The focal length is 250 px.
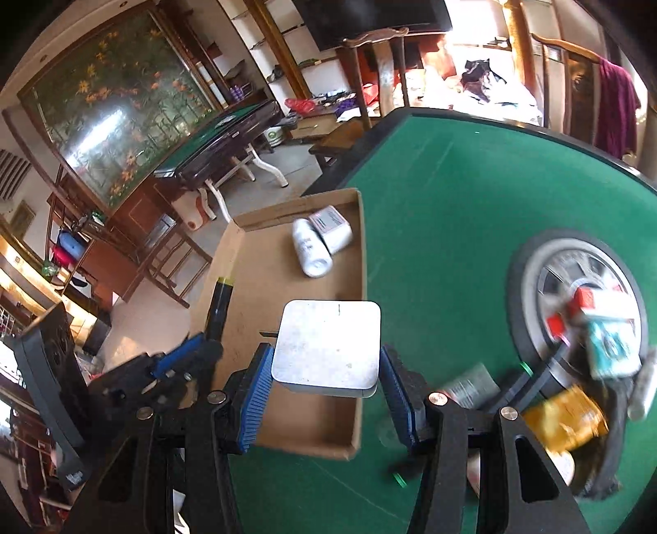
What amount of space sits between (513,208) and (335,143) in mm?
1032

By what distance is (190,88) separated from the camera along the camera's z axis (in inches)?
77.20

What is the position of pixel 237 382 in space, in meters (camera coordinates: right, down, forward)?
(-0.033, 0.038, 0.087)

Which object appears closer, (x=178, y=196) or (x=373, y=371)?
(x=373, y=371)

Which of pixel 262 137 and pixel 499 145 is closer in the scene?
pixel 499 145

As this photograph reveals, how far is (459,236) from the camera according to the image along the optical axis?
10.35 inches

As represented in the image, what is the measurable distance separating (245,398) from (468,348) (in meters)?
0.198

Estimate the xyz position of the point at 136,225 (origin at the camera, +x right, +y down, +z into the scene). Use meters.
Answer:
(-1.997, -0.626, 2.095)

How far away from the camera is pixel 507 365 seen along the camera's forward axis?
0.563ft

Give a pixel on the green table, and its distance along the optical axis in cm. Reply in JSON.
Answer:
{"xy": [452, 214], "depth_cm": 28.4}

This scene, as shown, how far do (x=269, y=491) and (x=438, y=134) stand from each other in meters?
0.615

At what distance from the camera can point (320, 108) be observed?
2.009m

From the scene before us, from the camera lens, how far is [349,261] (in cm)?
29.0

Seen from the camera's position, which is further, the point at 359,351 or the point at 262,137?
the point at 262,137

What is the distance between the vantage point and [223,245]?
340mm

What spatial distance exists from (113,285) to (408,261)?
2.933m

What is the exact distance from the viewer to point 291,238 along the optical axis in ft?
1.122

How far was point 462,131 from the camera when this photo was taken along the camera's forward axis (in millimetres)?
382

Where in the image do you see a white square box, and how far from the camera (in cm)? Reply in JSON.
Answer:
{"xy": [329, 343], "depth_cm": 11.3}
